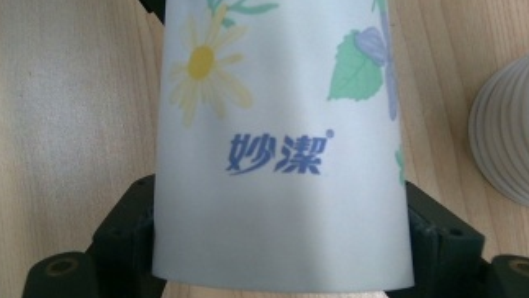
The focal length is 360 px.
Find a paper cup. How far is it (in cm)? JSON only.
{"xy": [282, 215], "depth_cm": 6.1}
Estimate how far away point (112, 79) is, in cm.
17.1
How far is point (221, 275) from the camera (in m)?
0.06
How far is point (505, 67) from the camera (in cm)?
15.7
